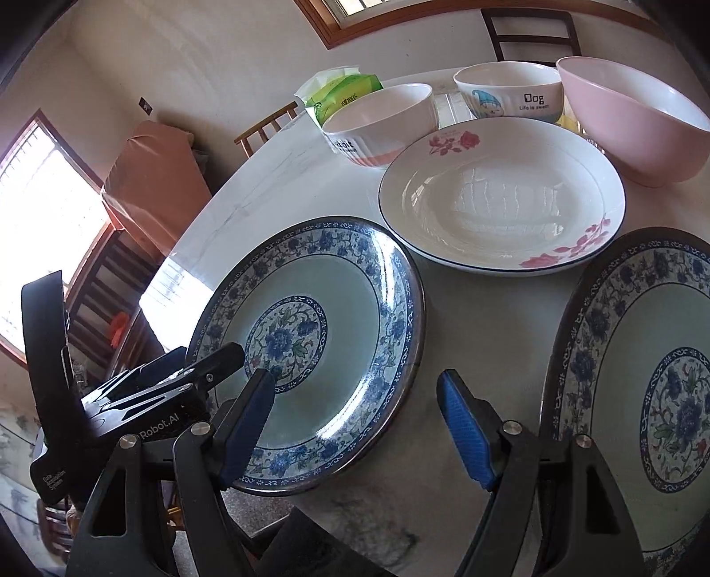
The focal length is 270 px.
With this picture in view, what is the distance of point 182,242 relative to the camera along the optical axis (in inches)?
17.97

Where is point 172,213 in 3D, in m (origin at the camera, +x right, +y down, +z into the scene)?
(-1.362, -0.664, 1.645)

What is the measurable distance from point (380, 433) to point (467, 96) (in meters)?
0.268

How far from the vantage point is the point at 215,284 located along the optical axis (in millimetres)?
282

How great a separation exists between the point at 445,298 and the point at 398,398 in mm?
66

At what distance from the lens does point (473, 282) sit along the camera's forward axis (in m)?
0.144

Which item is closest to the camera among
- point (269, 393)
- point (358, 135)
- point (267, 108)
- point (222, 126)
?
point (269, 393)

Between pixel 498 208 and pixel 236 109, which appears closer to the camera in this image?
pixel 498 208

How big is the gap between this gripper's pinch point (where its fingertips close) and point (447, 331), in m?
0.053

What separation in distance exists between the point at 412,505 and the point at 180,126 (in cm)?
256.7

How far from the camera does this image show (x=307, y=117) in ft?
1.791

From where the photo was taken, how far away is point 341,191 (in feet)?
0.851

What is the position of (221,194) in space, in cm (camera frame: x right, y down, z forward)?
(-28.0, -22.7, 49.6)

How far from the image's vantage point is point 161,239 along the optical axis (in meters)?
1.721

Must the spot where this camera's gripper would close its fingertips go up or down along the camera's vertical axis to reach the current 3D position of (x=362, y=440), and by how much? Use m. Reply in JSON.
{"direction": "down", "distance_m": 0.023}

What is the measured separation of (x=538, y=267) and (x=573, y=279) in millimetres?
40

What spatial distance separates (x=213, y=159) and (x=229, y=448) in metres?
2.430

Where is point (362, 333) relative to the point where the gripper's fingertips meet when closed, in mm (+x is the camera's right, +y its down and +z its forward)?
(4, -19, 23)

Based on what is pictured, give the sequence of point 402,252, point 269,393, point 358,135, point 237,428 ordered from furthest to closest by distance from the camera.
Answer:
1. point 358,135
2. point 402,252
3. point 269,393
4. point 237,428

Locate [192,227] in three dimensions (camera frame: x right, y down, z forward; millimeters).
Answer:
(-332, -153, 476)

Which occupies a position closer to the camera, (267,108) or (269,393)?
(269,393)

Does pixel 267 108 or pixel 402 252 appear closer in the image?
pixel 402 252

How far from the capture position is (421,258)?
168 millimetres

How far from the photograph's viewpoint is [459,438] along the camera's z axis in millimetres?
82

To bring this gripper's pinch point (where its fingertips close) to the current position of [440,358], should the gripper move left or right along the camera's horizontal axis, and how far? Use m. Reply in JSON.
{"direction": "right", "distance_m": 0.043}

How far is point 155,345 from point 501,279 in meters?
2.351

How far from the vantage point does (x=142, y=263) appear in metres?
2.019
